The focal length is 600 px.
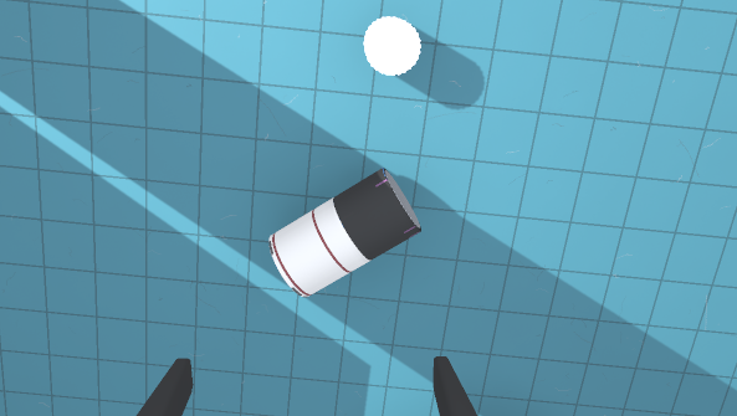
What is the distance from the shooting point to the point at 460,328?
0.308 meters

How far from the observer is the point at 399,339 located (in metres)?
0.310

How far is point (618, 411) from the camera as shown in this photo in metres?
0.327

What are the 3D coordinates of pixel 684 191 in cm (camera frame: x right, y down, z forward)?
(14.7, -0.8, 28.6)

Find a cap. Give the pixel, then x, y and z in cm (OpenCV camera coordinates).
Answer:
[392, 45], at (0.9, -6.4, 23.4)

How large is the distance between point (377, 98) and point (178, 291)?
0.138 m

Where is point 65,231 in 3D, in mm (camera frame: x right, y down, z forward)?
(-147, 11, 285)

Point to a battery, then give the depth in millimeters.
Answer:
[343, 234], 255 millimeters

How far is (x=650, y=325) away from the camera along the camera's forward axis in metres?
0.310

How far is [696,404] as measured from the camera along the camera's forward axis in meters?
0.327

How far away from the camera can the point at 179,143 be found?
27.2 centimetres

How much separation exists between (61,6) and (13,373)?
0.192 meters

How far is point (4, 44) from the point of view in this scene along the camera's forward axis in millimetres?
255

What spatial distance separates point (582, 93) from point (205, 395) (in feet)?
0.790

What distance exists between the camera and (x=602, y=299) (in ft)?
0.999

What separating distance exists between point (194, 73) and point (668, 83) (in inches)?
8.25
